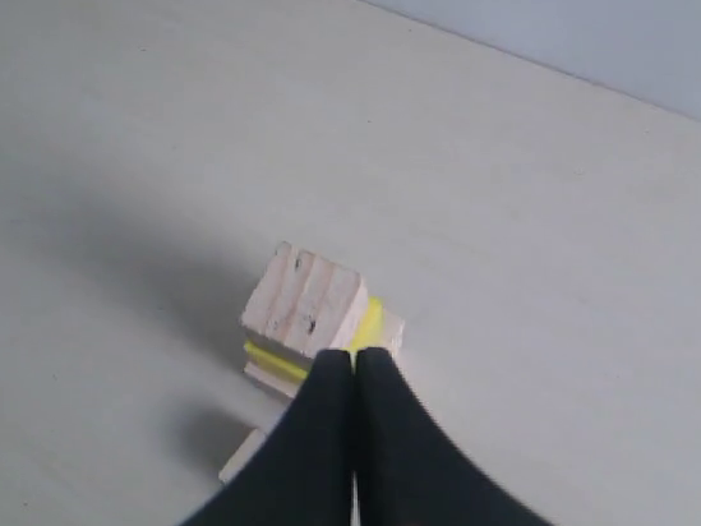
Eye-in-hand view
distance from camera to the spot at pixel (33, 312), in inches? Roughly 21.2 inches.
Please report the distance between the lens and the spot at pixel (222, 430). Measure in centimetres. I'd estimate 49.1 centimetres.
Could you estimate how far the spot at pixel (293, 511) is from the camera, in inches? 2.7 inches, roughly.
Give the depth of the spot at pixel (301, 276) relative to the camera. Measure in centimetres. It's roughly 32.9 centimetres from the lens.
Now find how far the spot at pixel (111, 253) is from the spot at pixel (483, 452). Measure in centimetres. Straight line: 35.0 centimetres.
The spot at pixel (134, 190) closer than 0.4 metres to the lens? no
